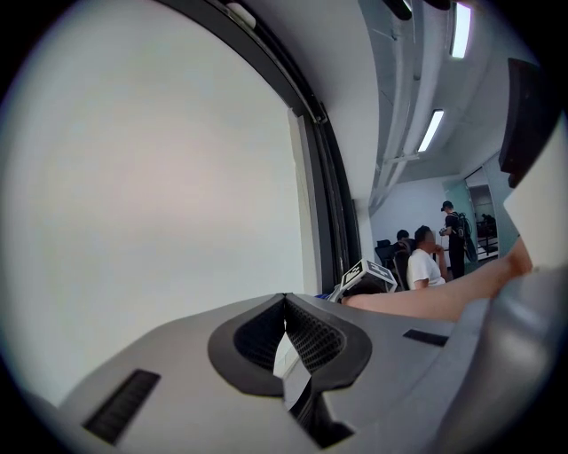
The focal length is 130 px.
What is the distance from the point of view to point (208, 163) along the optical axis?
0.14 m

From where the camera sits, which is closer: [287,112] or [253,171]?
[253,171]

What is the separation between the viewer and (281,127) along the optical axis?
33.2 cm

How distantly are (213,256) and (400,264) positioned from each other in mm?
1372

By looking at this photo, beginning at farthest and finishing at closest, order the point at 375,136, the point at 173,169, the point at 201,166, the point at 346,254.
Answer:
the point at 375,136 → the point at 346,254 → the point at 201,166 → the point at 173,169

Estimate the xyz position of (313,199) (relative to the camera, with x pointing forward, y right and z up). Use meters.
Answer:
(0.404, 0.093, 0.090)

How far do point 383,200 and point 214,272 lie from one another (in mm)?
3993

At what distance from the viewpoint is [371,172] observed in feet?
3.57

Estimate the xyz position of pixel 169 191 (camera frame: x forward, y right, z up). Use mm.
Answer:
(105, -111, 36)

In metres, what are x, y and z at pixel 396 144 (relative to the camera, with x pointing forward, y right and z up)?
(0.938, 1.081, 0.800)

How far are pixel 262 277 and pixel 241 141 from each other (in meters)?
0.23

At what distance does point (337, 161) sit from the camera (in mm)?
405

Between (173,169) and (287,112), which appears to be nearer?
(173,169)

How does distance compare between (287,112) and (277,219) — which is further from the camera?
(287,112)

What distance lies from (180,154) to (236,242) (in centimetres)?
12.4

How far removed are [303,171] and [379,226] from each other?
3.44m

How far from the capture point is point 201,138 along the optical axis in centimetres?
13.4

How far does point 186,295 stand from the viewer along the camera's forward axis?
0.349 feet

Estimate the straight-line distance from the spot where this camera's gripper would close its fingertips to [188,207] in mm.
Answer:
130

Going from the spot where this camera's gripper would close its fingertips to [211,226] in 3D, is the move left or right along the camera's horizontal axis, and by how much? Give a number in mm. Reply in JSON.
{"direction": "left", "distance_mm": 90}

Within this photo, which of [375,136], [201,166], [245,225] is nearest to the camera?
[201,166]

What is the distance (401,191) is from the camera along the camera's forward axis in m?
2.81

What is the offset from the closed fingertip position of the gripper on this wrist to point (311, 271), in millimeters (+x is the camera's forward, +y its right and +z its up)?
(249, 70, -69)

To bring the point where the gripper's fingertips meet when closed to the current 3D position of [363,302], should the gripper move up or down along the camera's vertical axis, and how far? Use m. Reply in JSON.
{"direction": "down", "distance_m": 0.064}

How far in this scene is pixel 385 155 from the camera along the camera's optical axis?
3.724ft

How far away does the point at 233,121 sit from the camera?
0.600 feet

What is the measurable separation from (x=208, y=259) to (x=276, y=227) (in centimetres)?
14.1
